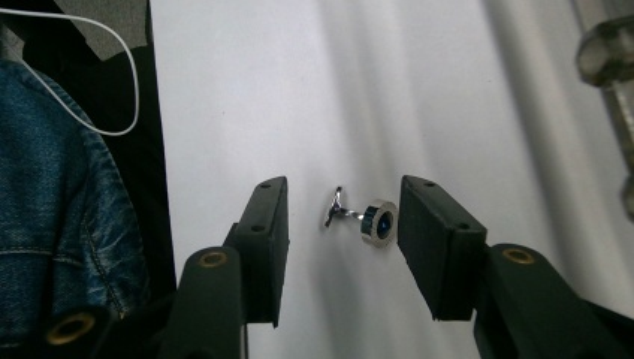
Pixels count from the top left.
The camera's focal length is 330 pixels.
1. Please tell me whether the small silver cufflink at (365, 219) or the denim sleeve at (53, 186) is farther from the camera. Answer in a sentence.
Depth comparison of the small silver cufflink at (365, 219) and the denim sleeve at (53, 186): the farther is the denim sleeve.
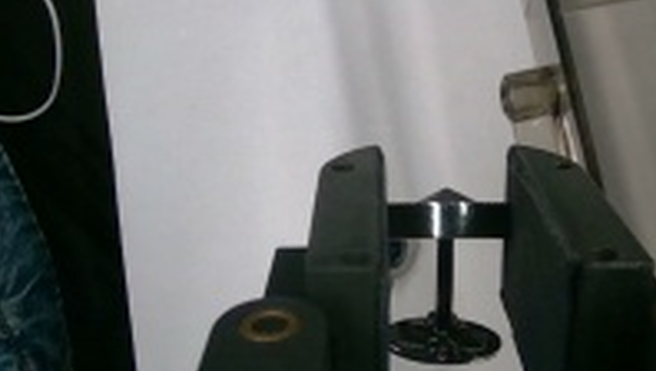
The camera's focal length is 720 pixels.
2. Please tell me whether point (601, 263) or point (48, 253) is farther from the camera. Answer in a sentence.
Depth comparison of point (601, 263) and point (48, 253): the farther is point (48, 253).
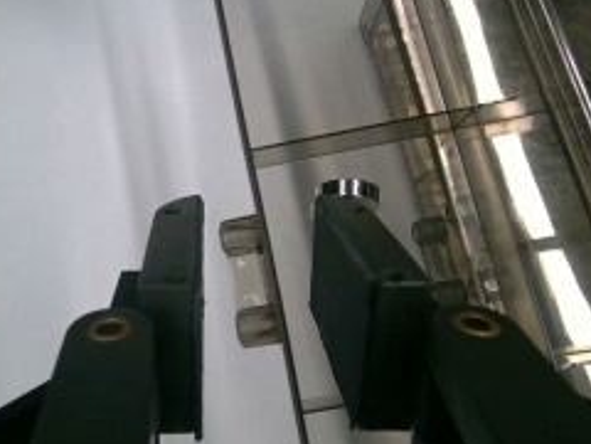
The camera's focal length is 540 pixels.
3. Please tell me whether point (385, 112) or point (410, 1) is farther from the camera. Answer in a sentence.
Depth comparison of point (385, 112) and point (410, 1): the farther is point (385, 112).
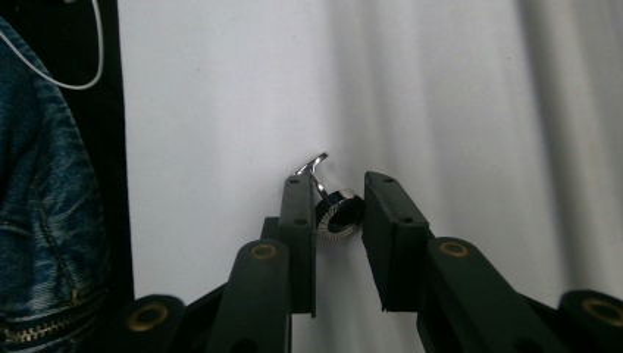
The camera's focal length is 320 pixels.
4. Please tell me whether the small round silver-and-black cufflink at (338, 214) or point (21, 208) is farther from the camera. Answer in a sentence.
Depth comparison of the small round silver-and-black cufflink at (338, 214) and point (21, 208): the farther is point (21, 208).
